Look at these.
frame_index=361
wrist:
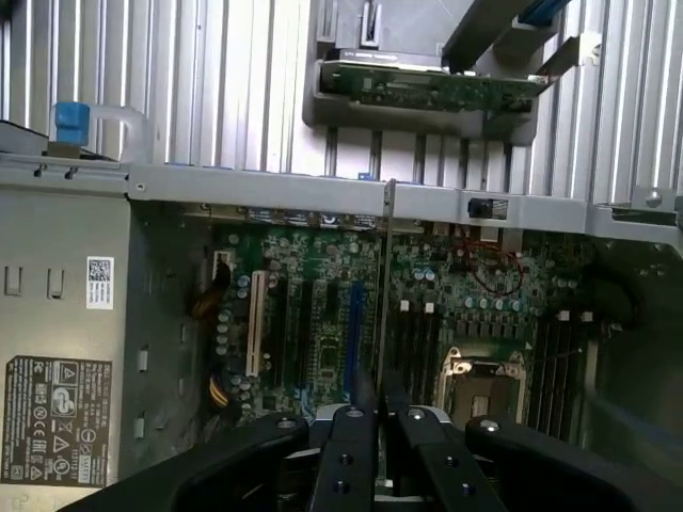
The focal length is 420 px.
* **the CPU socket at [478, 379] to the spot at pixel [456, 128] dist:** 22.1 centimetres
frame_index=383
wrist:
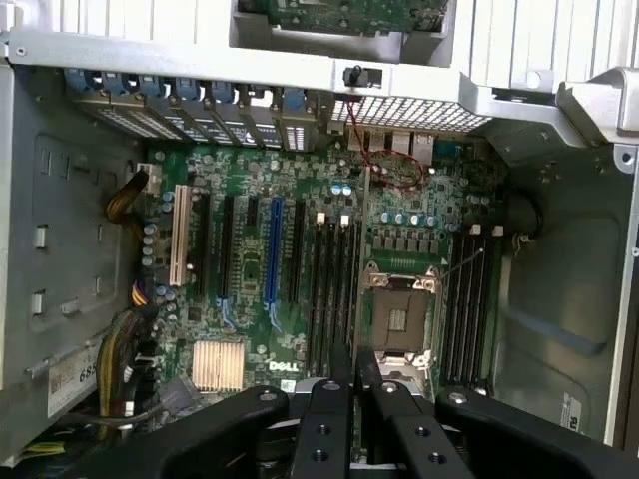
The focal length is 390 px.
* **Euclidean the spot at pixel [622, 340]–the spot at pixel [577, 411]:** 6.5 centimetres
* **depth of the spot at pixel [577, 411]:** 25.5 centimetres
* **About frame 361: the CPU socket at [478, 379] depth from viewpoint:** 36.5 centimetres
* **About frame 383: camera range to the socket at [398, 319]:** 35.9 centimetres
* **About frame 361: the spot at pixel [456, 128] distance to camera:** 37.0 centimetres
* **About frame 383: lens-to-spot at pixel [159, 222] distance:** 34.6 centimetres
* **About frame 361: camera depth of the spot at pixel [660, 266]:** 29.4 centimetres
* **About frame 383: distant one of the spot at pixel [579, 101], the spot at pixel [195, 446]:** the spot at pixel [579, 101]
